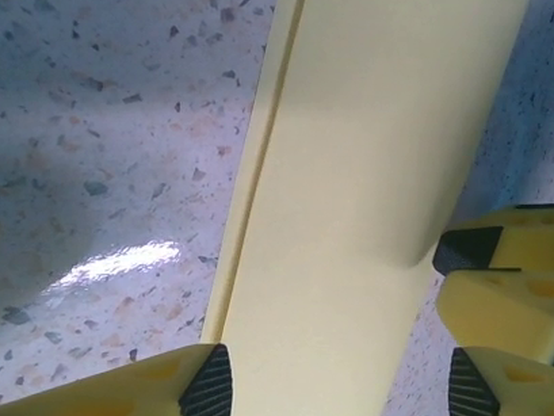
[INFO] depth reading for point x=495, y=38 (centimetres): 16.5
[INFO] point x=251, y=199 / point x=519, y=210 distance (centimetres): 11.9
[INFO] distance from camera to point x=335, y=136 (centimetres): 13.5
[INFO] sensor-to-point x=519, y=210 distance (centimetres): 19.3
